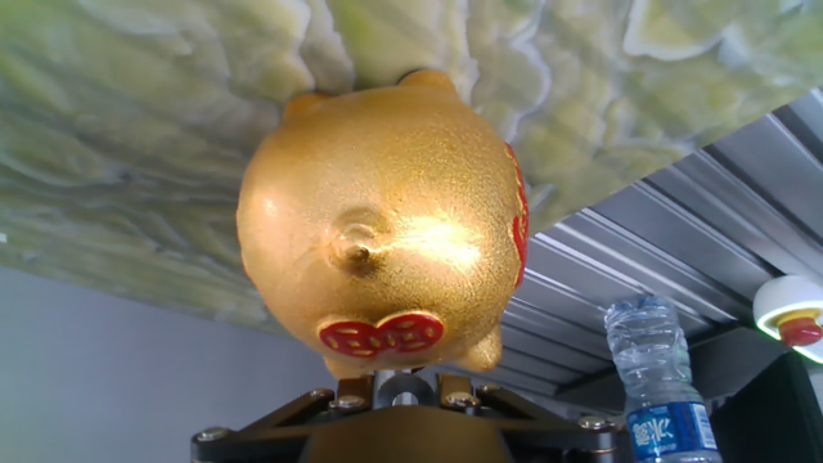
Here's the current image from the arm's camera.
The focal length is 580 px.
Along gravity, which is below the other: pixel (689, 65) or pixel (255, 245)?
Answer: pixel (689, 65)
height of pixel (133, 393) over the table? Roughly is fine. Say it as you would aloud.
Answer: thirty-five millimetres
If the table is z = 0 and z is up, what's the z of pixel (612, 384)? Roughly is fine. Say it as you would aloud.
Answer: sixteen millimetres
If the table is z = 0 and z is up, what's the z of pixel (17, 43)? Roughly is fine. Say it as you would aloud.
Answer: zero millimetres
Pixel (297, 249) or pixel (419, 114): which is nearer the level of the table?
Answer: pixel (419, 114)
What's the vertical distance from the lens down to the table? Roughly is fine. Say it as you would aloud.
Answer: two hundred ten millimetres
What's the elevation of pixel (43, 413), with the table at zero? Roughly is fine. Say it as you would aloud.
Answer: sixty-five millimetres
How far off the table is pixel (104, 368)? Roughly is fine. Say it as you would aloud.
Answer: nineteen millimetres
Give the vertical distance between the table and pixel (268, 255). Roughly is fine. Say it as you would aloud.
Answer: ninety-five millimetres
